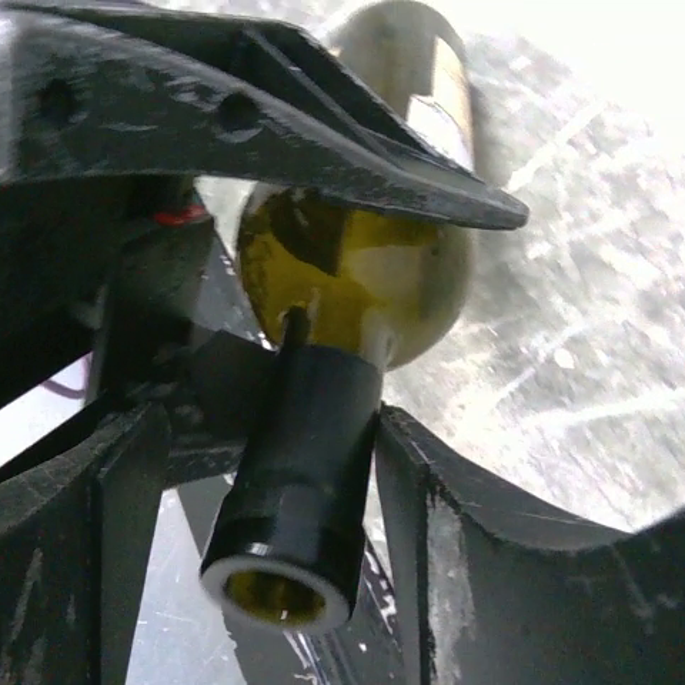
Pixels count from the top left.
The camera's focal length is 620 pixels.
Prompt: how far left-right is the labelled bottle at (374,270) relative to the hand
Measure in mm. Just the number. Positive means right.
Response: 25

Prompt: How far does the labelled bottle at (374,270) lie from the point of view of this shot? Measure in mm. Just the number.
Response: 154

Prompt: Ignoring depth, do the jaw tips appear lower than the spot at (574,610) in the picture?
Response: no

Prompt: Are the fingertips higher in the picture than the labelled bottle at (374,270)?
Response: no

